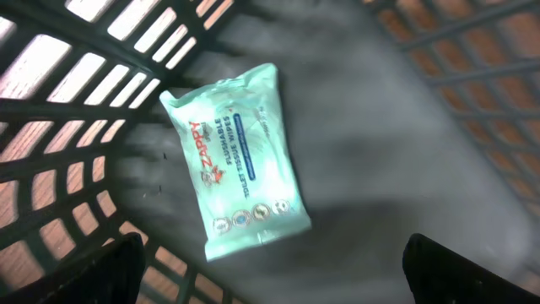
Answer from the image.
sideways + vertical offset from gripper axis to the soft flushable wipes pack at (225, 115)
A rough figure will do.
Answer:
left 3 cm and up 1 cm
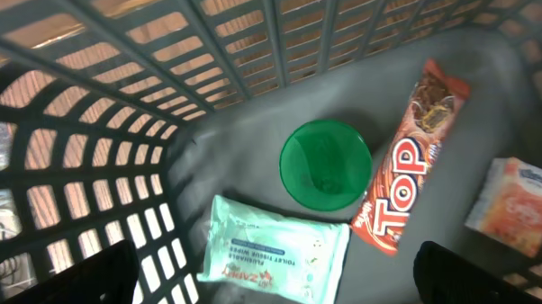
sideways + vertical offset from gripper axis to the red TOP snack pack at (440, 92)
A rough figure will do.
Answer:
right 15 cm and up 1 cm
